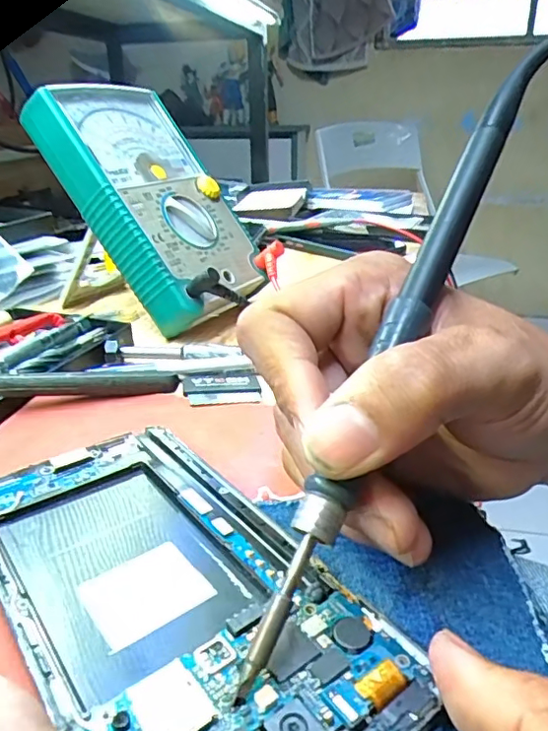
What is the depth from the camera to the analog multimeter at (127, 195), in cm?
37.9
